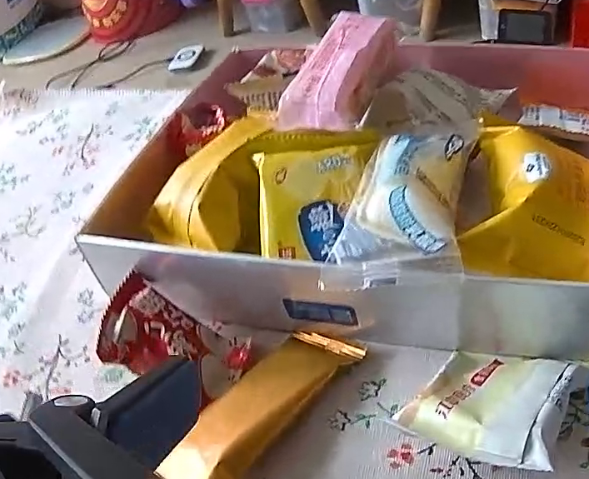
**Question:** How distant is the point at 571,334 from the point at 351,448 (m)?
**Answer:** 0.096

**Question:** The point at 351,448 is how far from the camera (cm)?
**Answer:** 22.7

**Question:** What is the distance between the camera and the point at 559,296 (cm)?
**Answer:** 20.9

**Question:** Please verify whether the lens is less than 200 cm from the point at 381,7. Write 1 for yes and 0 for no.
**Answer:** 1

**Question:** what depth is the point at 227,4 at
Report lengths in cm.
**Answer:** 126.7

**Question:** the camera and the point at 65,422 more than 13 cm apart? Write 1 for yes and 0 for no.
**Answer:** 0

